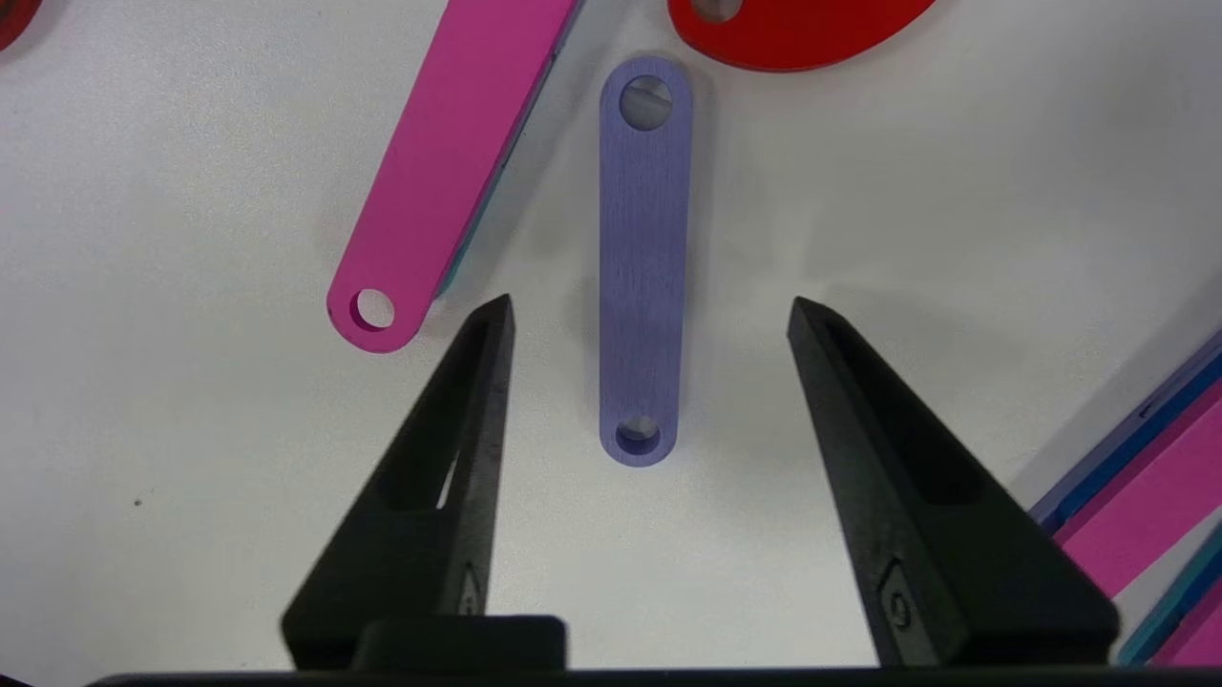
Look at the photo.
Please work out how wide the short purple strip seen at (643, 258) is. -> Around 1.9 cm, I'd say.
Tell me how long the short purple strip seen at (643, 258) is, end to end. -> Probably 9.0 cm.
